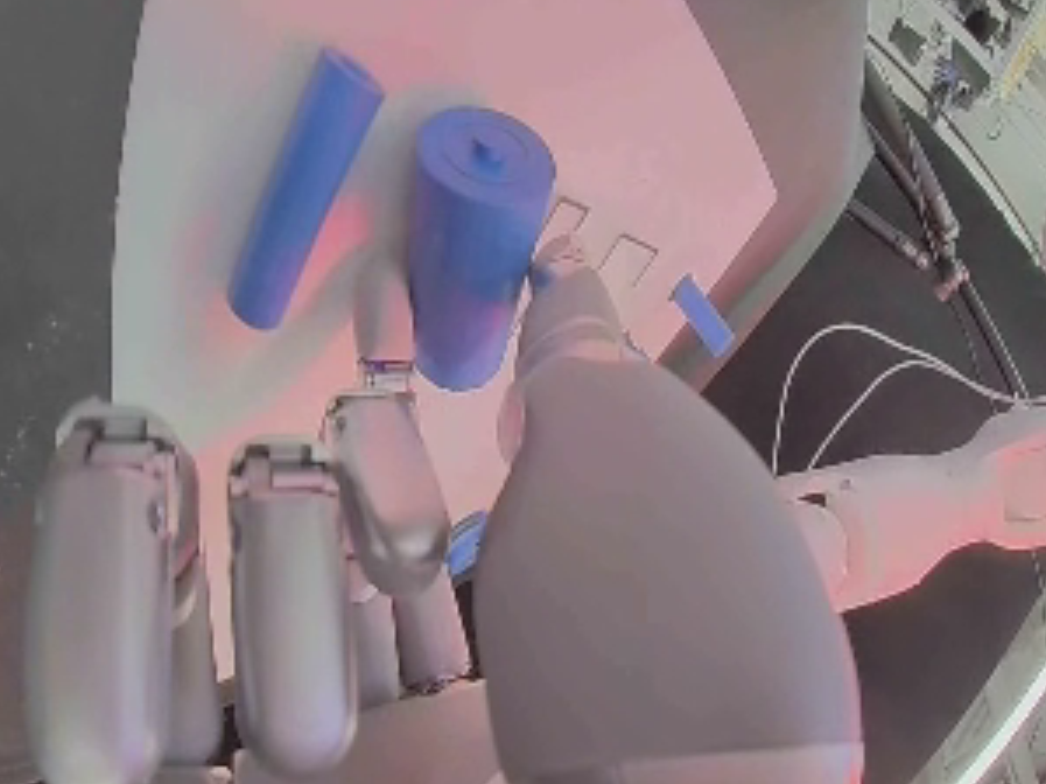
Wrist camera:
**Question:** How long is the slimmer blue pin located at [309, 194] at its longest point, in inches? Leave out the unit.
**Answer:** 2.0

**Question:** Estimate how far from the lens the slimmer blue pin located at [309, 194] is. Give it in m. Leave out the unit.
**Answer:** 0.086

